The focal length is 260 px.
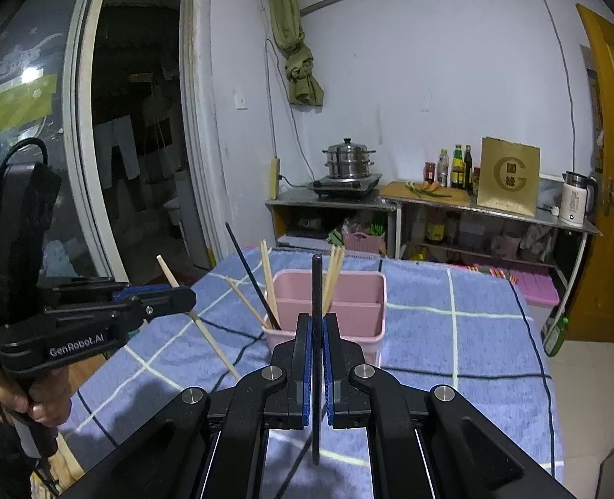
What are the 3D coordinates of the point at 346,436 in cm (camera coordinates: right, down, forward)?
(4.6, 22.3, 24.6)

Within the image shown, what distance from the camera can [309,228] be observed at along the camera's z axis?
1.56 metres

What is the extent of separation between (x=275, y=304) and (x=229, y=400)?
26.0 cm

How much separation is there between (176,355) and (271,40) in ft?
5.58

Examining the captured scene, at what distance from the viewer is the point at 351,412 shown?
0.06 m

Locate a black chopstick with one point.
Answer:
(316, 286)

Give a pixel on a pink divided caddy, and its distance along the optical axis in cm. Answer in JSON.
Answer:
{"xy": [357, 315], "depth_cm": 30.6}

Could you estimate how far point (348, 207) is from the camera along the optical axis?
1.23m

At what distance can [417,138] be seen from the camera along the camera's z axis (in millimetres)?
1341

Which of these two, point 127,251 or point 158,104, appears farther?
point 127,251

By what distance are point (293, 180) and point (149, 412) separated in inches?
60.72

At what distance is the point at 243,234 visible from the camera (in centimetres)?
137.9

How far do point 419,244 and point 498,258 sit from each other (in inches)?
19.52

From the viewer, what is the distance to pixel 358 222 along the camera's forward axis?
1.33m

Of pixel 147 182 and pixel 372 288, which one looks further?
pixel 147 182

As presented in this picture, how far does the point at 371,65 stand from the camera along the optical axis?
1.27 meters

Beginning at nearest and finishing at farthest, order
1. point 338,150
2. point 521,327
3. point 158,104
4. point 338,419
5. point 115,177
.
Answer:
point 338,419 → point 521,327 → point 338,150 → point 115,177 → point 158,104

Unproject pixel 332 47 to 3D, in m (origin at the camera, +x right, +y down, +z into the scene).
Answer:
(0.159, -1.354, 1.317)

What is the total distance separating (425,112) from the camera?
1.25 meters

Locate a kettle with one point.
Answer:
(574,202)
